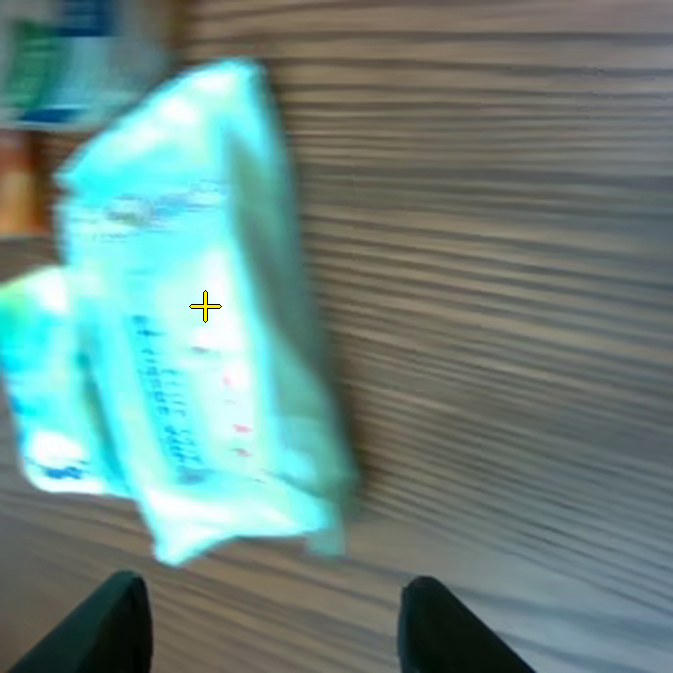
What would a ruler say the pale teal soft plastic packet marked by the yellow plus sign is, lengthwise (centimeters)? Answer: Measured along its longest side, the pale teal soft plastic packet marked by the yellow plus sign is about 12.0 centimetres.
